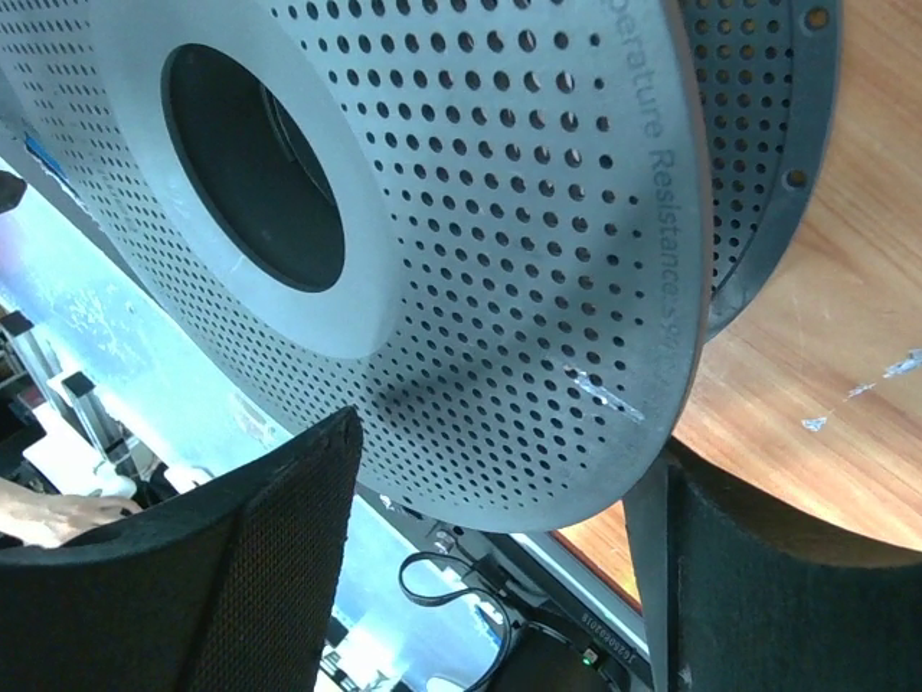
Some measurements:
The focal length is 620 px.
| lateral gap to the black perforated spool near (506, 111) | Right 5 mm. |
